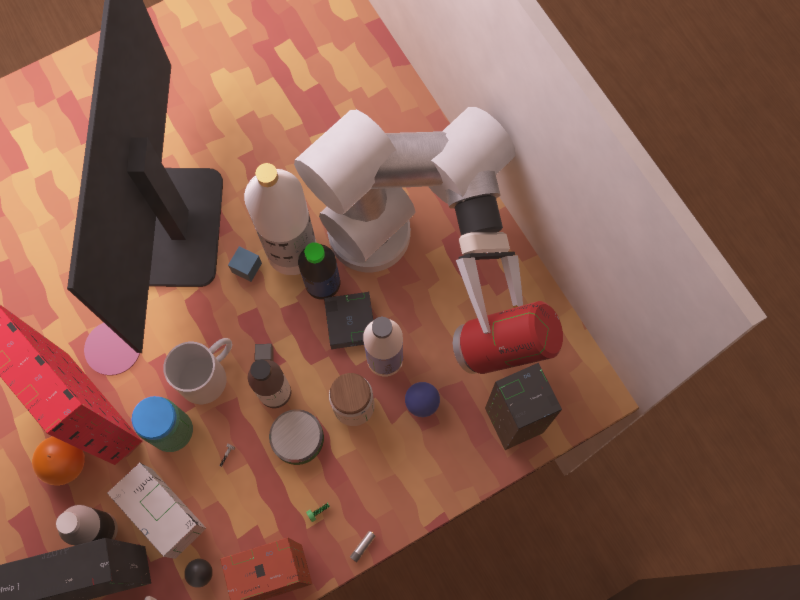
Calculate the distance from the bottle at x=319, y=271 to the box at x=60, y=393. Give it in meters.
Approx. 0.44 m

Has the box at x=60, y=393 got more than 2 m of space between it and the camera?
No

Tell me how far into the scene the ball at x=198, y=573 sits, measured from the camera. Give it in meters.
Approx. 1.42 m

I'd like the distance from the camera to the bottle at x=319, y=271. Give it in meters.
Approx. 1.48 m

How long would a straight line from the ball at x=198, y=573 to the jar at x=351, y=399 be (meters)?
Approx. 0.35 m

